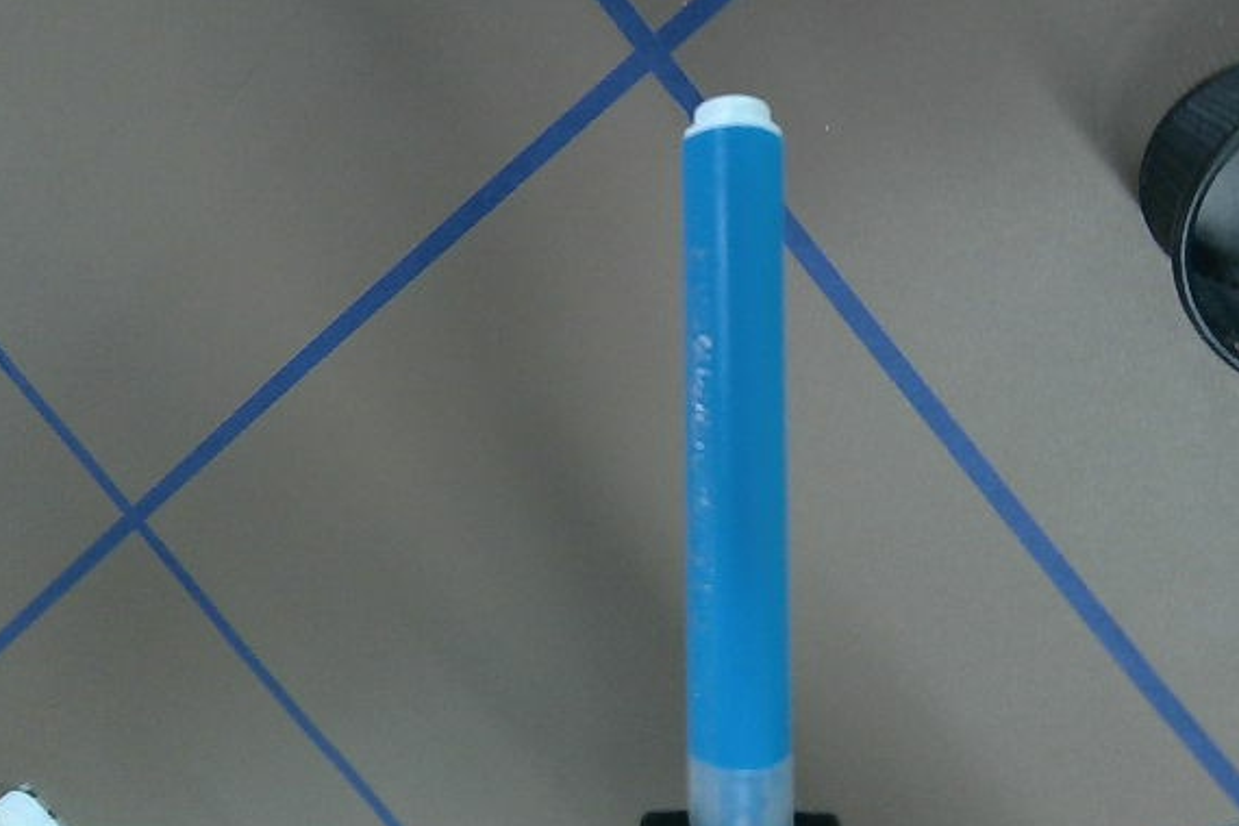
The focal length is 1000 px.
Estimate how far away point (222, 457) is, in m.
0.538
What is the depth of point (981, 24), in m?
0.359
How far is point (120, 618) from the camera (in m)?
0.605
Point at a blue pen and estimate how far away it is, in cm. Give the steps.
Position in the image: (731, 155)
Edges: (686, 473), (784, 472)
Span in pixels = √((784 - 686)² + (473 - 472)²) = 98 px
Real span ≈ 1.4 cm
Depth = focal length · real span / span in pixels = 1000 · 1.4 / 98 = 14.3 cm
